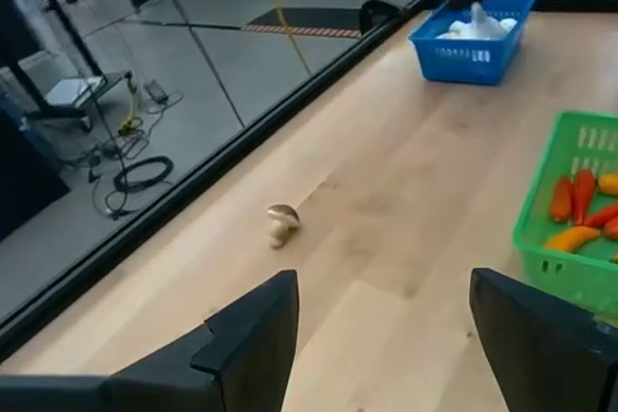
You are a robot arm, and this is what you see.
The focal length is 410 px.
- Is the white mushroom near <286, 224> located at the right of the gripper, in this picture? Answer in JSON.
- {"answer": false}
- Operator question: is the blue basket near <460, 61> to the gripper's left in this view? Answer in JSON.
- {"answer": false}
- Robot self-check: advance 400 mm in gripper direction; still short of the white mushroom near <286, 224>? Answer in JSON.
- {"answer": false}
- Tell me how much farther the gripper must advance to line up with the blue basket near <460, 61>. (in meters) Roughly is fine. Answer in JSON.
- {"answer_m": 0.41}
